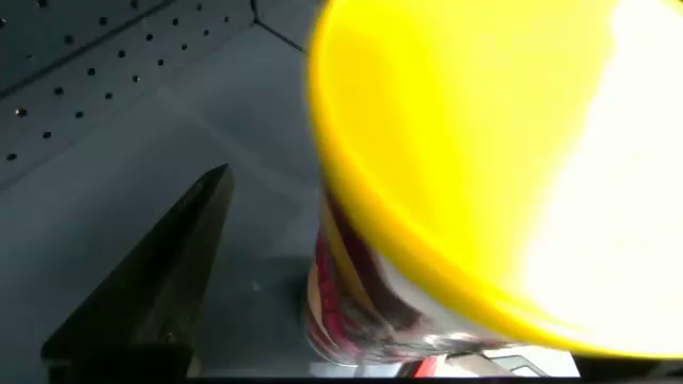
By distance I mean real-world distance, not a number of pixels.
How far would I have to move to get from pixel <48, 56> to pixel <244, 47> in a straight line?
13.5cm
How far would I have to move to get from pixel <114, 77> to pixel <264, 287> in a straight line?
15.9cm
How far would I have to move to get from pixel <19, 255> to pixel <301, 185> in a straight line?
16.3cm
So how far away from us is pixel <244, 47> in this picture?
28.6cm
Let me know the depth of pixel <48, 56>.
18.4cm
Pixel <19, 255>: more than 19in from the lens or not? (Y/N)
N
